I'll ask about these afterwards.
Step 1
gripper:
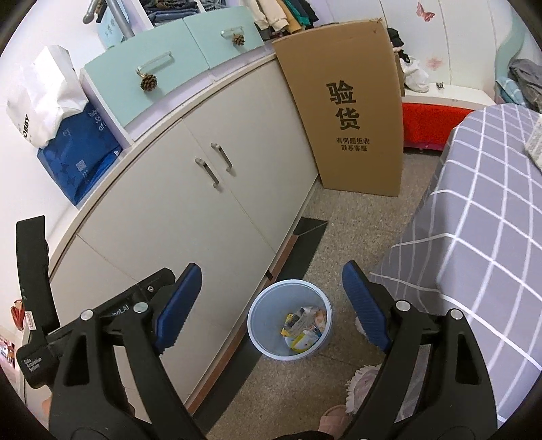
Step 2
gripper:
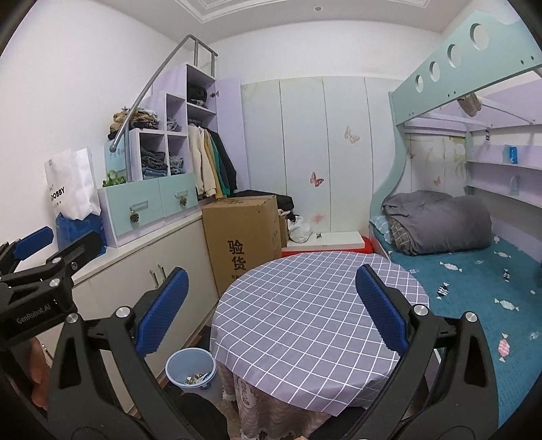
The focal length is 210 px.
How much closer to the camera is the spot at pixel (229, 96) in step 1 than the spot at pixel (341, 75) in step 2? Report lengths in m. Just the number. 0.986
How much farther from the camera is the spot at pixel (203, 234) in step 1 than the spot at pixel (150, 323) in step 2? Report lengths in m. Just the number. 0.514
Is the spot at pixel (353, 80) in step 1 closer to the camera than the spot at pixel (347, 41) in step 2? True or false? True.
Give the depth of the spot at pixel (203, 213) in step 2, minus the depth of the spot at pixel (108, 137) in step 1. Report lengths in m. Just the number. 0.872
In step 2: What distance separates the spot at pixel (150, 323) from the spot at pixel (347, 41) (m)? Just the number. 2.313
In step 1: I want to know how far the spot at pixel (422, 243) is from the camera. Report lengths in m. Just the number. 0.136
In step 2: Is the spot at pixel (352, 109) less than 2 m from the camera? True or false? True.
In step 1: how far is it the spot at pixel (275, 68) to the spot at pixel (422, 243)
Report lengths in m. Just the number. 0.846
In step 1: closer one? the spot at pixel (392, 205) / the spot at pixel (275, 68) spot at pixel (275, 68)
